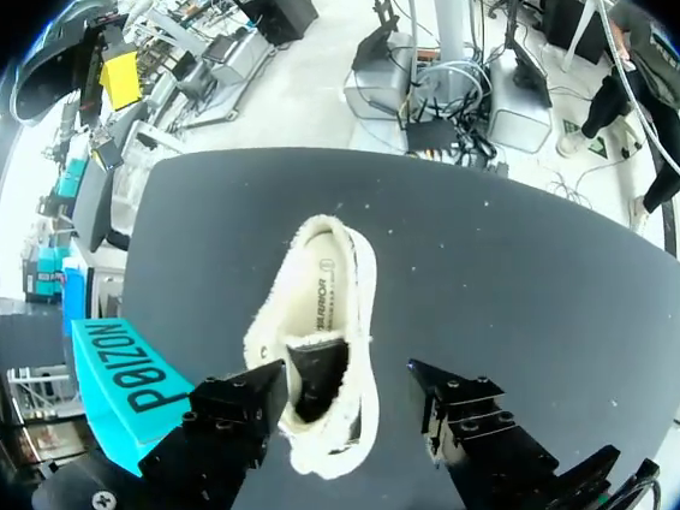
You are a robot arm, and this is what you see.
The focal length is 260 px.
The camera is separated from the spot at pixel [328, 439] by 16.6 cm.
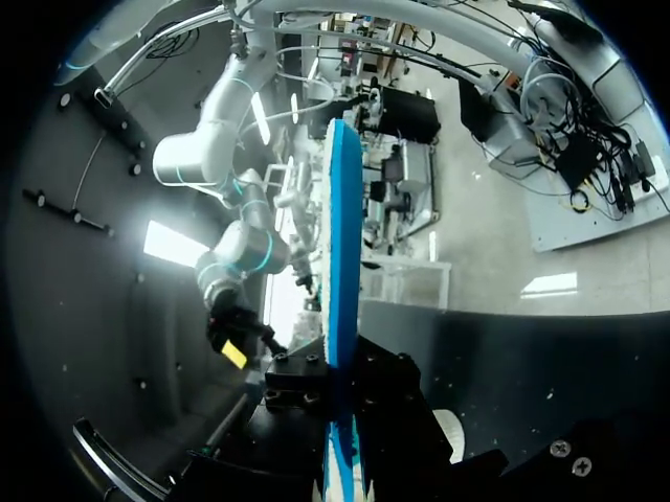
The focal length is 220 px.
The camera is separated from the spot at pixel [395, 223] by 268.1 cm.
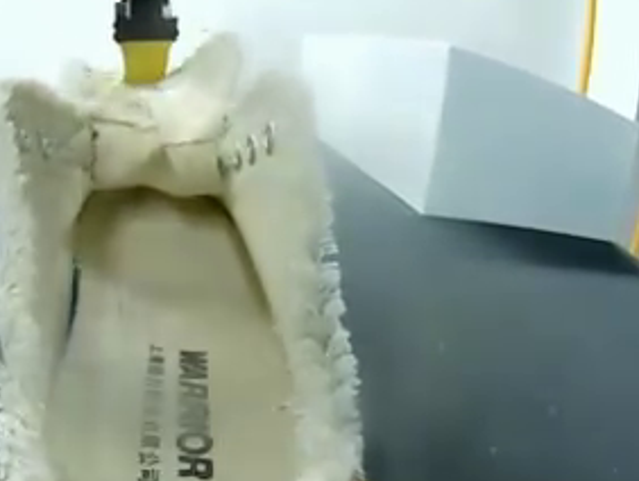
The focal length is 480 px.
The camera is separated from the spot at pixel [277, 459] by 10.3 cm.
